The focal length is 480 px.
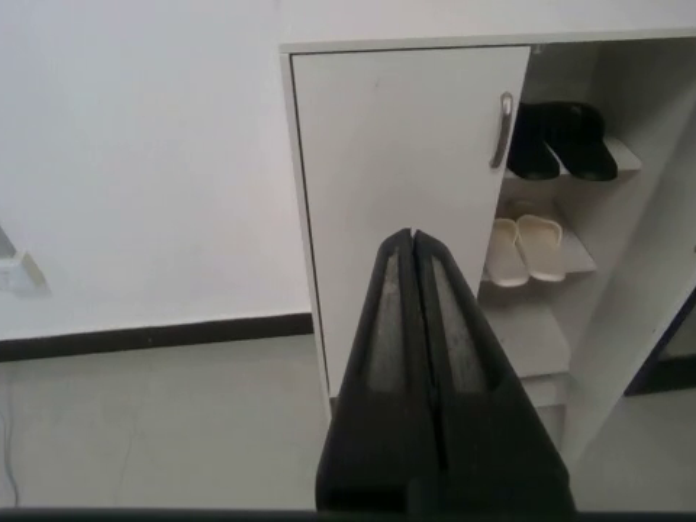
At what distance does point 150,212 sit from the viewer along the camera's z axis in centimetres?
80.9

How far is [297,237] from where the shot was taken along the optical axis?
87.2cm

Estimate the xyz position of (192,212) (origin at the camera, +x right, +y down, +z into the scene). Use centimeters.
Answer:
(-26.1, -8.1, 81.6)

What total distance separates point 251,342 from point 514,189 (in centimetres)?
61.7

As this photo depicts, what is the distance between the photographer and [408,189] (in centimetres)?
50.8

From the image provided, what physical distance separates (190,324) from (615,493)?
0.861 m

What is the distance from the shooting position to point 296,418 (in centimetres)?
90.9

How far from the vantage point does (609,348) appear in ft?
2.440

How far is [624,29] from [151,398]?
0.958m

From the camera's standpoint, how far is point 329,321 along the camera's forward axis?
25.07 inches

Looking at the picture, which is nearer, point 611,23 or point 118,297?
point 611,23

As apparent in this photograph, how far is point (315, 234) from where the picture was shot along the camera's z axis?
52.9 cm

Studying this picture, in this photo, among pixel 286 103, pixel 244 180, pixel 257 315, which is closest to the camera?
pixel 286 103

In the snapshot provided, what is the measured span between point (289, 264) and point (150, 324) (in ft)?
1.060

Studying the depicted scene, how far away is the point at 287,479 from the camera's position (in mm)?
833

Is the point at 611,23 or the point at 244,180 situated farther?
the point at 244,180

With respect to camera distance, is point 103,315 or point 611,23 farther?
point 103,315

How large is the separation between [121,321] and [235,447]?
347 millimetres

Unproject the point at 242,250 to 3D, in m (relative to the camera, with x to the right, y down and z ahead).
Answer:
(-0.190, -0.019, 0.880)

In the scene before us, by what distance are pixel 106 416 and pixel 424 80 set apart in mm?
862

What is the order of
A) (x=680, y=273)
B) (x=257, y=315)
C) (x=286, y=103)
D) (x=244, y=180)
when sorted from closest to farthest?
(x=286, y=103), (x=680, y=273), (x=244, y=180), (x=257, y=315)

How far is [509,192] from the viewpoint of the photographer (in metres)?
0.822

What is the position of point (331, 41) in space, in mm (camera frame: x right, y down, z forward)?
(-13, -181, 394)
